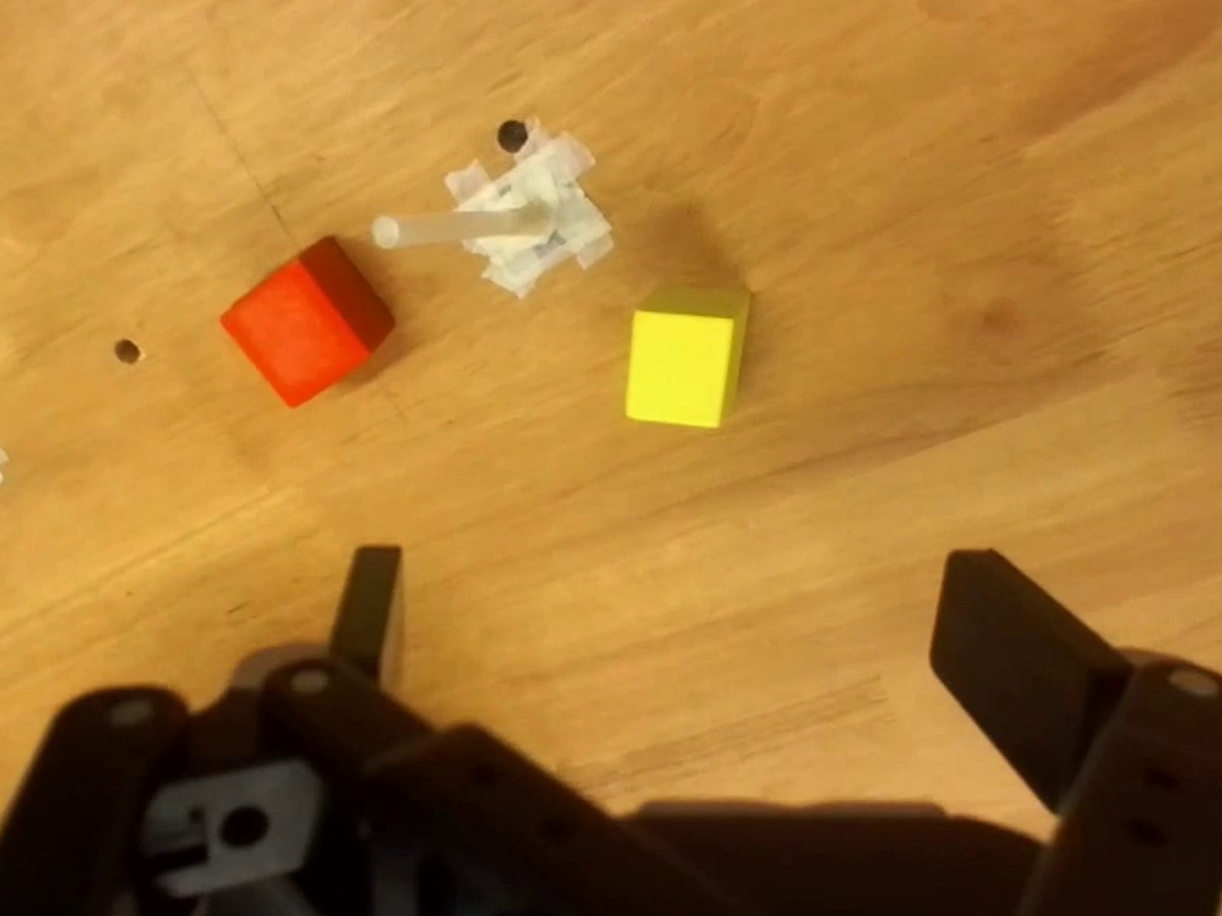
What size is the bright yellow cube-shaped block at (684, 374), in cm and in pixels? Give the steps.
Actual span ≈ 4.0 cm
Edges: (679, 423), (693, 290)
Span in pixels = √((693 - 679)² + (423 - 290)²) = 134 px
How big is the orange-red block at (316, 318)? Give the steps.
Actual span ≈ 4.4 cm
Edges: (256, 365), (366, 280)
Span in pixels = √((366 - 256)² + (365 - 280)²) = 139 px
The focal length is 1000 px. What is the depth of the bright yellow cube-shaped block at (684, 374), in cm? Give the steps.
Distance = focal length × actual span / span in pixels = 1000 × 4.0 / 134 = 29.9 cm
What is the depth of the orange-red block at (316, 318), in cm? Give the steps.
Distance = focal length × actual span / span in pixels = 1000 × 4.4 / 139 = 31.7 cm
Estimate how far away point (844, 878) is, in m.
0.088
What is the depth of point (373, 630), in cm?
12.9
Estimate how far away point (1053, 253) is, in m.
0.283
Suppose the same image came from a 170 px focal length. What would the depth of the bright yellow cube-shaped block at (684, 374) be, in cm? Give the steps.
Distance = focal length × actual span / span in pixels = 170 × 4.0 / 134 = 5.1 cm
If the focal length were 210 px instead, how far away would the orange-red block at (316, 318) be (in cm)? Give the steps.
Distance = focal length × actual span / span in pixels = 210 × 4.4 / 139 = 6.6 cm
